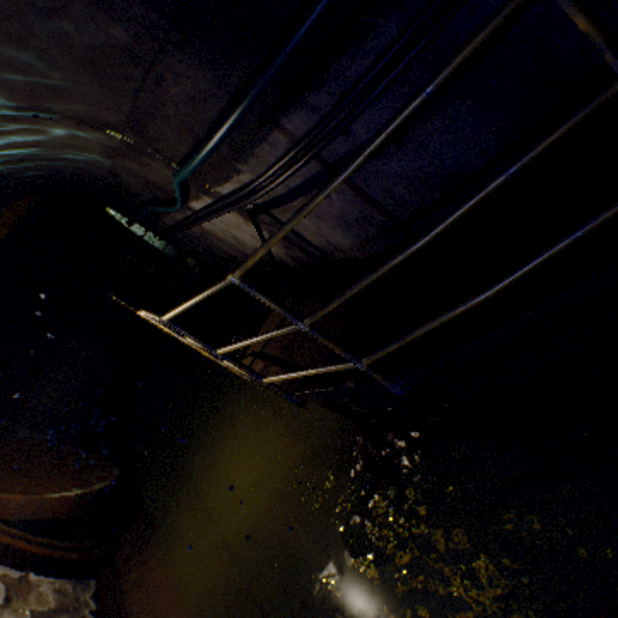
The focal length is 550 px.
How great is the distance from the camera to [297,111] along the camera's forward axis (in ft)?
12.2

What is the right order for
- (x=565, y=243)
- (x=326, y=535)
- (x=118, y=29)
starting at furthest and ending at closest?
1. (x=326, y=535)
2. (x=118, y=29)
3. (x=565, y=243)

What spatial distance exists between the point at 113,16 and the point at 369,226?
7.59 feet

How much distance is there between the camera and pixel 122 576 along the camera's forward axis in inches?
261

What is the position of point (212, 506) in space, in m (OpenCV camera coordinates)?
(-1.25, 2.54, 6.83)

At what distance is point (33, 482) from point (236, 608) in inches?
136

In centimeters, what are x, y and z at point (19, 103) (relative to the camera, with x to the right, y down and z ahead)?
(-237, -167, 441)

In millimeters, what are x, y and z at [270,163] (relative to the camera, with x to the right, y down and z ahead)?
(-308, -1110, 4248)

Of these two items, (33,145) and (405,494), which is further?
(33,145)

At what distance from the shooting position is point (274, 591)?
484 centimetres

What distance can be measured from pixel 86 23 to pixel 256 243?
3.38m

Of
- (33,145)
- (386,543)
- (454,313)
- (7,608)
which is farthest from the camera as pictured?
(33,145)

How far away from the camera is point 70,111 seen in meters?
4.62

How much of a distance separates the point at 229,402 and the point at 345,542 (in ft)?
14.5

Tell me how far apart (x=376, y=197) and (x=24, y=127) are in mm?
3423

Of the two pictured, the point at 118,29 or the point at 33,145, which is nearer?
the point at 118,29

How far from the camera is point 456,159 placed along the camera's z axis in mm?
3772

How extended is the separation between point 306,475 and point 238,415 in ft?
8.32

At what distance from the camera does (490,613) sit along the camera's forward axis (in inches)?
124

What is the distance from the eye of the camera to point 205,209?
6.00 metres

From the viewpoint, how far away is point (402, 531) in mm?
4057

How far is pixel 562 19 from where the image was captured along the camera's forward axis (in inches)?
125
